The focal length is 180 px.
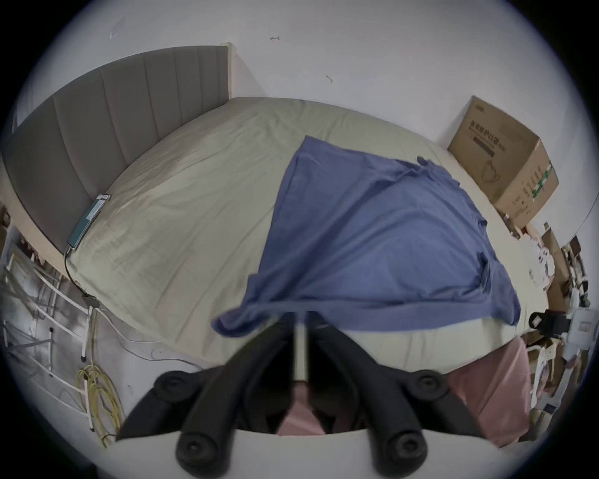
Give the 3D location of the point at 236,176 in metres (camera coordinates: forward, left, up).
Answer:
(0.323, 0.126, 0.127)

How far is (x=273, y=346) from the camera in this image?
0.233 feet

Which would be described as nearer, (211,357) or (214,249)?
(211,357)

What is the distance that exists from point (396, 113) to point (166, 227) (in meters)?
1.245

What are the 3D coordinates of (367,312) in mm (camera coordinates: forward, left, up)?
(194, -81, -87)

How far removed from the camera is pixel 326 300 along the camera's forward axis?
0.662 feet

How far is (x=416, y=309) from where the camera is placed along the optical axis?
0.650 feet

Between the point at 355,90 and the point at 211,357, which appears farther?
the point at 355,90

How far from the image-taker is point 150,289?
17.7 centimetres

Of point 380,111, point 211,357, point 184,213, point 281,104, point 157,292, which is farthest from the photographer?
point 380,111

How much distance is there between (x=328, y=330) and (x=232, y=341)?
5.46 inches

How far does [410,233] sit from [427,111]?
1086 millimetres

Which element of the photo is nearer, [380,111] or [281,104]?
[281,104]

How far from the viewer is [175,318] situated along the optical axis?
165 mm

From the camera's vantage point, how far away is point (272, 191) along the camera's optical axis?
306mm

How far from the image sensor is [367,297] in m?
0.211

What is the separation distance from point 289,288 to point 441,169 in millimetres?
670

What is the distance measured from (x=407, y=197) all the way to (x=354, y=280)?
0.266 metres

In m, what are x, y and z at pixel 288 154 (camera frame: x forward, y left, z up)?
(0.390, 0.026, 0.203)

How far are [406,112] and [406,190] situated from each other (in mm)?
878

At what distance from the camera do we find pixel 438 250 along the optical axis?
0.914 ft

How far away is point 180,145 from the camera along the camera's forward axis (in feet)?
1.313

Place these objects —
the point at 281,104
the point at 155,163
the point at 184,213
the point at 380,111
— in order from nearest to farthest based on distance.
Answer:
the point at 184,213 → the point at 155,163 → the point at 281,104 → the point at 380,111
